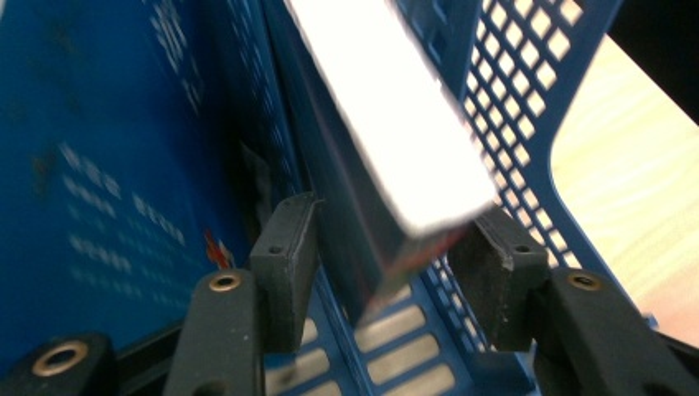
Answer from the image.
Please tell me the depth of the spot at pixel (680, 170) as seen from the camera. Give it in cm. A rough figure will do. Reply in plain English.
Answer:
I'd estimate 37 centimetres.
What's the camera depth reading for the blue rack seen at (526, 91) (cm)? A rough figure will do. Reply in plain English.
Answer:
Maybe 23 centimetres.
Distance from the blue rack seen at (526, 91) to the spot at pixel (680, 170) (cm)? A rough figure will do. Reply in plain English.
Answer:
27 centimetres
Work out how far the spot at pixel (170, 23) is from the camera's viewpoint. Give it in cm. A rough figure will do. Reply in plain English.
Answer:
Its depth is about 14 centimetres.
